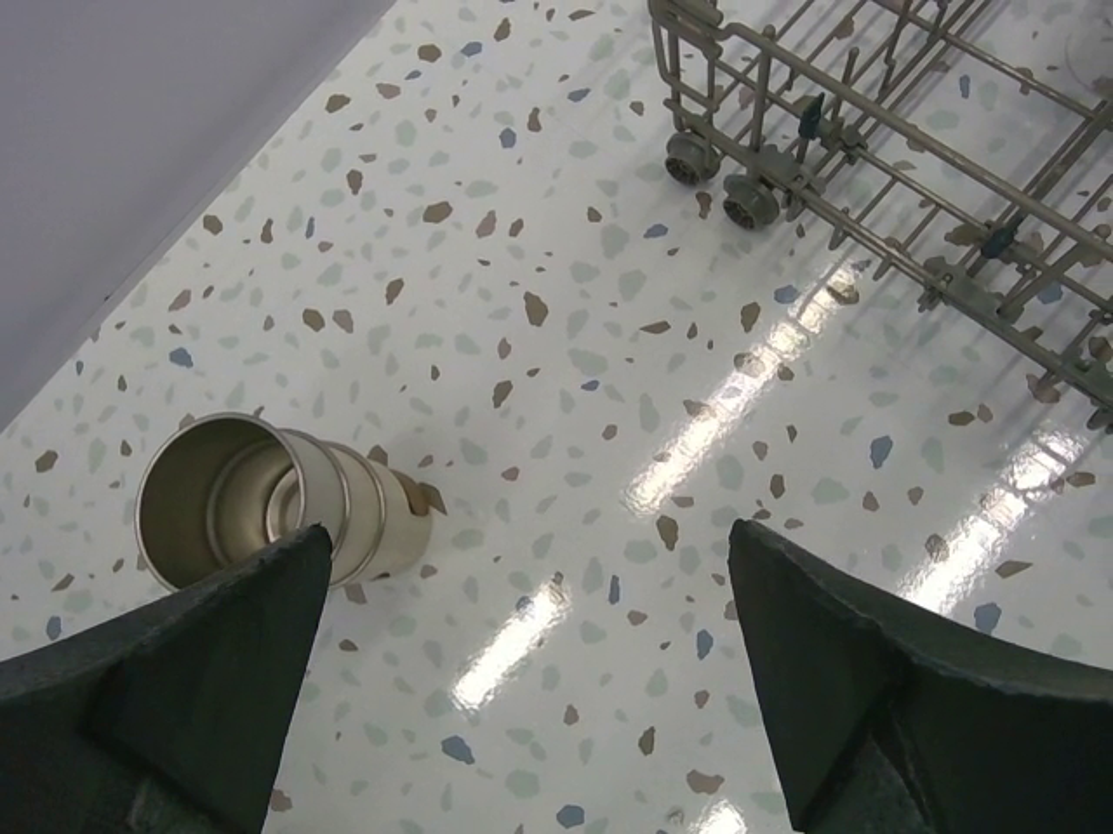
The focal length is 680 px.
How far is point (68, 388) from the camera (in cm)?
49.0
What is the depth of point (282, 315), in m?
0.470
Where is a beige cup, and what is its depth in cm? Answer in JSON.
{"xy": [233, 482], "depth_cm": 32.8}
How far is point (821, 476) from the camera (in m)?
0.387
